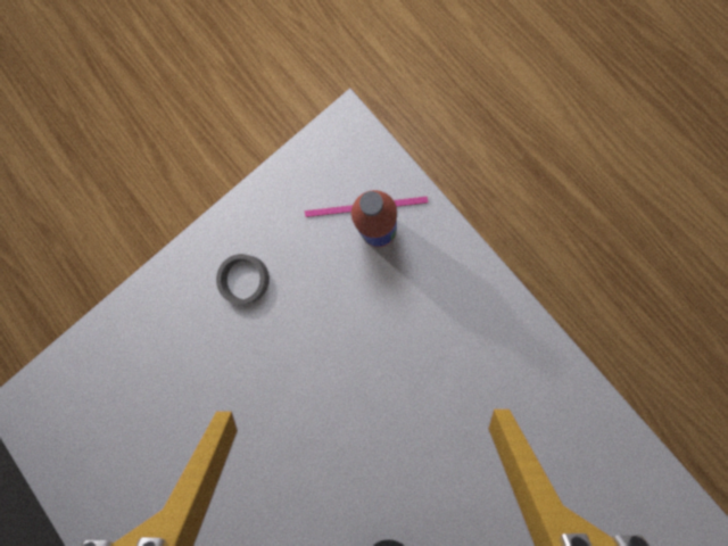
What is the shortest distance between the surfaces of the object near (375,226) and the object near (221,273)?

19.1 cm

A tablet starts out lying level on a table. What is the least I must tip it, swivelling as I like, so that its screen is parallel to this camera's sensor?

7°

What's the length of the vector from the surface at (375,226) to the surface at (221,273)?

32.3 cm

